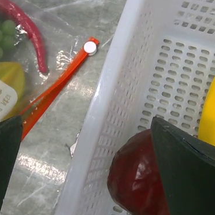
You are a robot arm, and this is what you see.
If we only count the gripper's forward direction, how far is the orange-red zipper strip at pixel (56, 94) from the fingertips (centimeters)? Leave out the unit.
10.3

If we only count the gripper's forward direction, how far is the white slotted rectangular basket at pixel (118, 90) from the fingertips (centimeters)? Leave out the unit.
4.4

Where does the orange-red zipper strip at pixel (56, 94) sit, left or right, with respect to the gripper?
left

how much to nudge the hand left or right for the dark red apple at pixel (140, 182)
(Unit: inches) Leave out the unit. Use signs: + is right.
1.8

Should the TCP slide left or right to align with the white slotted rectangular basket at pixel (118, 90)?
right

